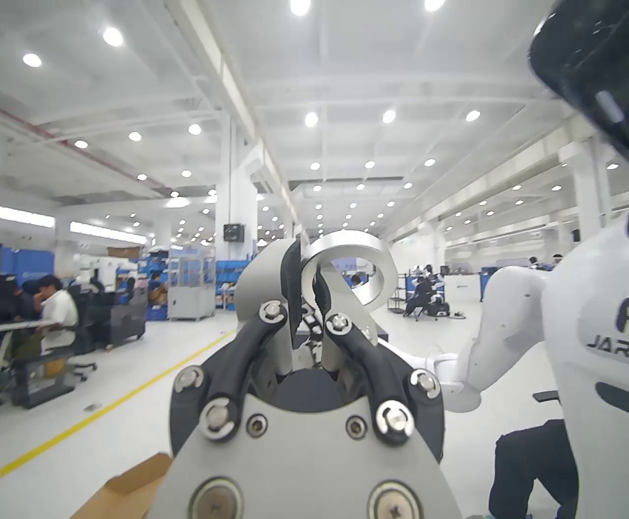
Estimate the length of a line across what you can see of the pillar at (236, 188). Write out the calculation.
Actual size: about 109.7 cm
Opposite edges: (216, 188), (256, 189)
Size in pixels = sqrt((256 - 216)^2 + (189 - 188)^2) = 40 px
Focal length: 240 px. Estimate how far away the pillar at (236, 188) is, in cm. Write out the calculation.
Distance from the camera = focal length * actual size / size in pixels = 240 * 109.7 / 40 = 658.2 cm
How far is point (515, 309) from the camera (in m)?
0.369
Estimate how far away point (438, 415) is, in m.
0.066
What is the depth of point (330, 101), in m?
5.121
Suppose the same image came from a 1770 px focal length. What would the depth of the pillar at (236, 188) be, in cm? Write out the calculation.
Distance from the camera = focal length * actual size / size in pixels = 1770 * 109.7 / 40 = 4854.2 cm
